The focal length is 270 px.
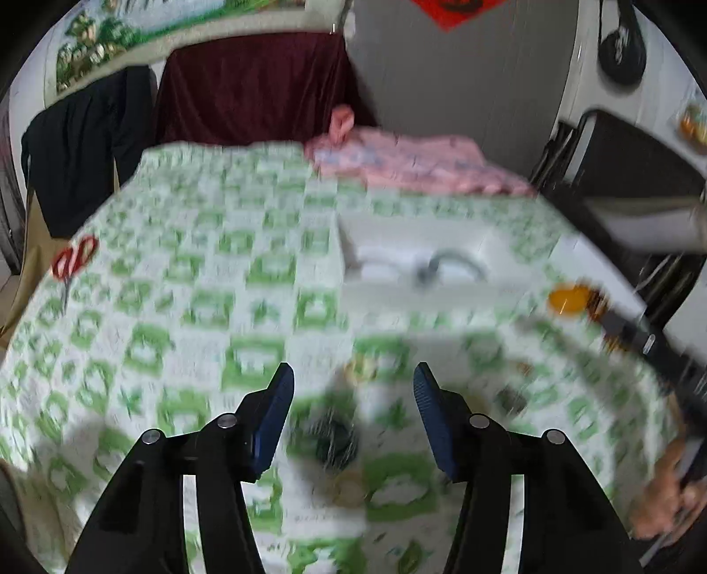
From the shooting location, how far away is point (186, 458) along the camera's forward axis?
5.7 cm

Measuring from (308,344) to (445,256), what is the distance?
0.176m

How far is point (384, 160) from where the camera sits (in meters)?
0.455

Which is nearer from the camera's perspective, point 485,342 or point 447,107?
point 485,342

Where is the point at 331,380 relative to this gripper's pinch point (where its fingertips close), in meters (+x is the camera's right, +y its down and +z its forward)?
(-0.016, 0.020, 0.048)

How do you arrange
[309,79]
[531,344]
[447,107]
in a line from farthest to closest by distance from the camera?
[447,107], [309,79], [531,344]

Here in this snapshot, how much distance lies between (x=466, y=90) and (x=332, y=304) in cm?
81.3

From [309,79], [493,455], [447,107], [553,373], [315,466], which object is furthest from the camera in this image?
[447,107]

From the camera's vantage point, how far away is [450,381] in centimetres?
18.9

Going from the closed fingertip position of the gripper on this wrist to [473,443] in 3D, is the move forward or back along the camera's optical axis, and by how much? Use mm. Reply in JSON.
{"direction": "back", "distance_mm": 64}

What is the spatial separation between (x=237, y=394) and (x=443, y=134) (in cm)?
86.4

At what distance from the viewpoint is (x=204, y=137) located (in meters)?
0.463

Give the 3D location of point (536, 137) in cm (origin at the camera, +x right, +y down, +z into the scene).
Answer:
(64.1, -57.9, 67.0)

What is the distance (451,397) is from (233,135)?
0.633 meters

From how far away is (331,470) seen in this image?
0.450ft

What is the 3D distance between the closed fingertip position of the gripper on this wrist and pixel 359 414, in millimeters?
52

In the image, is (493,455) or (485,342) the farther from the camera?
(485,342)

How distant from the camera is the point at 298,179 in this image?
0.386 meters

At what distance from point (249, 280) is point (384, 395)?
0.152m

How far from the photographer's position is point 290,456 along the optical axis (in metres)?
0.139

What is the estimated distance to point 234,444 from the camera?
6.6cm

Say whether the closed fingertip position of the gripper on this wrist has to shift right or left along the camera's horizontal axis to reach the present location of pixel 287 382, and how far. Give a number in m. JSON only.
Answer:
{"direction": "left", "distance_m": 0.028}

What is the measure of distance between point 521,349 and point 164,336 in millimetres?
310

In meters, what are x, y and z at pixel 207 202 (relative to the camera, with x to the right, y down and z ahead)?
(-0.206, -0.136, 0.321)

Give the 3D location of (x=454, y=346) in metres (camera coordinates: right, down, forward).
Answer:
(0.082, 0.038, 0.213)

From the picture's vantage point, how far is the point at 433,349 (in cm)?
20.9
